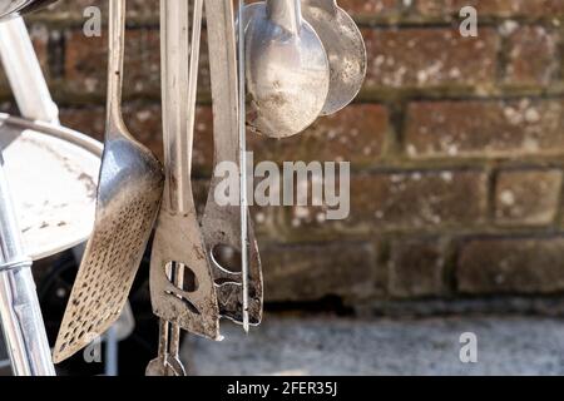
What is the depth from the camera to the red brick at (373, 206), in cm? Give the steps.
Edges: (285, 209), (486, 200)
Physical size parallel to the image plane ≈ 23.4 cm
Size in the image = √((486 − 285)² + (209 − 200)²) = 201 px
Focal length ≈ 2200 px
Distance = focal length × physical size / size in the image = 2200 × 23.4 / 201 = 256.1 cm
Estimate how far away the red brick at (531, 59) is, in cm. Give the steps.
Edges: (531, 25), (531, 85)
Physical size parallel to the image plane ≈ 6.9 cm
Size in the image = 85 − 25 = 60 px
Distance = focal length × physical size / size in the image = 2200 × 6.9 / 60 = 253.0 cm
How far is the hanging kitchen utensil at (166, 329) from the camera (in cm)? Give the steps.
Edges: (167, 263), (170, 375)
Physical size parallel to the image plane ≈ 9.3 cm
Size in the image = √((170 − 167)² + (375 − 263)²) = 112 px
Distance = focal length × physical size / size in the image = 2200 × 9.3 / 112 = 182.7 cm
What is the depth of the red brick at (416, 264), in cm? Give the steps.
Edges: (416, 238), (416, 295)
Physical size parallel to the image plane ≈ 6.8 cm
Size in the image = 295 − 238 = 57 px
Distance = focal length × physical size / size in the image = 2200 × 6.8 / 57 = 262.5 cm
